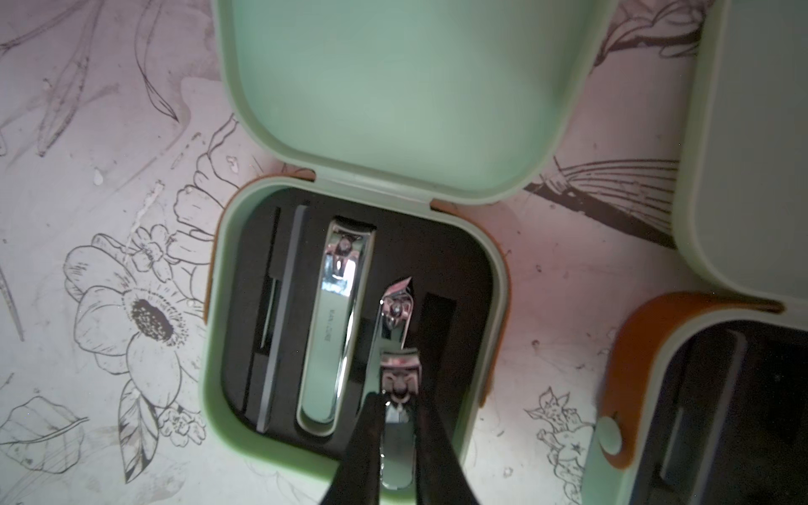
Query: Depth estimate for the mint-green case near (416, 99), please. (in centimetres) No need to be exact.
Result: 9cm
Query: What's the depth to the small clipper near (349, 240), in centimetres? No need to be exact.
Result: 10cm
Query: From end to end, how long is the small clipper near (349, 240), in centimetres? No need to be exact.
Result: 8cm
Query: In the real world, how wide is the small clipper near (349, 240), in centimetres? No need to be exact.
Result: 2cm
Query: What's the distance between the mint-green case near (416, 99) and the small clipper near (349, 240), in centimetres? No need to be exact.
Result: 5cm
